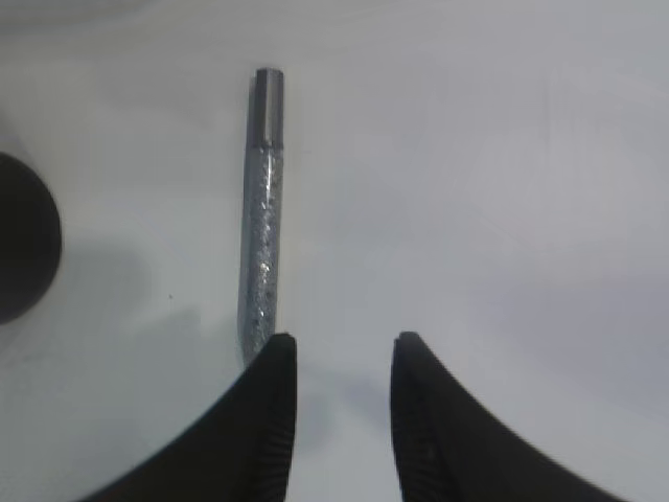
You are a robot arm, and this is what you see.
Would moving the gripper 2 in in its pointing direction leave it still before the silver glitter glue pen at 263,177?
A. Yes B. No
A
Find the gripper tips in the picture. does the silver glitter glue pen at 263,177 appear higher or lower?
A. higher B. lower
A
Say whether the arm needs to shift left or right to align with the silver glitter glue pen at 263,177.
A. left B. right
A
